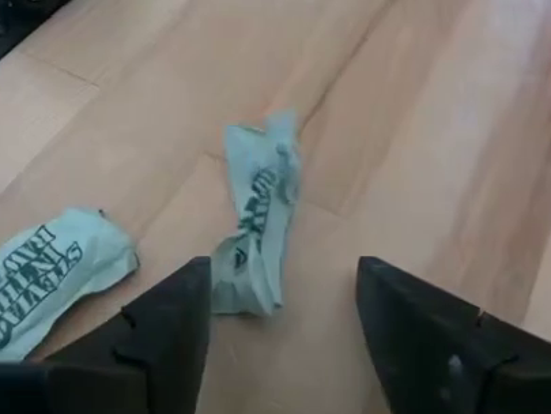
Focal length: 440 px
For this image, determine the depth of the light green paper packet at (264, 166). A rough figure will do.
0.13 m.
